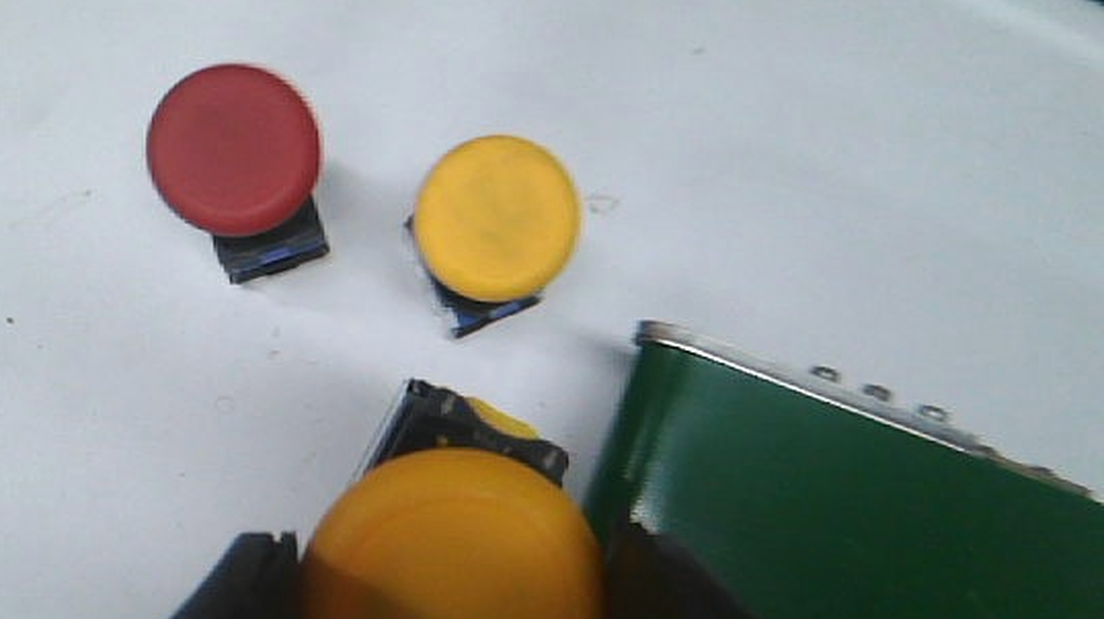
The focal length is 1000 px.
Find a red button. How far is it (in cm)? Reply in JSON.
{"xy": [234, 134], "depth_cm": 21.9}
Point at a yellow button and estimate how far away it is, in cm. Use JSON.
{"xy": [454, 568], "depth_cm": 12.1}
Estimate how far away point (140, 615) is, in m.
0.285
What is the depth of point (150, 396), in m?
0.288
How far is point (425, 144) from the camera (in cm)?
29.8
